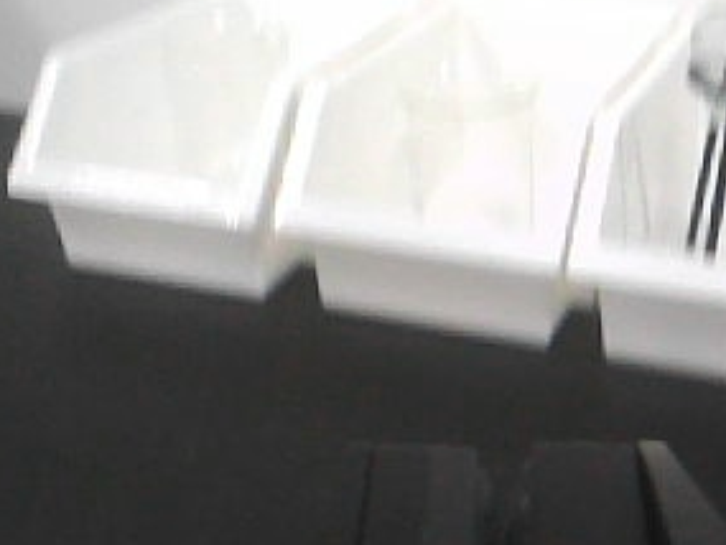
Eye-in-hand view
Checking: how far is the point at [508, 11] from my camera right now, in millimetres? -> Around 778 millimetres.
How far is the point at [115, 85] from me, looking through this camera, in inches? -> Around 29.7 inches.
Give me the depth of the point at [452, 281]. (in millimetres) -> Around 630 millimetres.
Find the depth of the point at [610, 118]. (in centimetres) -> Around 58.8 centimetres.
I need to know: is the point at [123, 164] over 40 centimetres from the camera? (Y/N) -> Y.
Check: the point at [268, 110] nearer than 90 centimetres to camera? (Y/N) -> Y.
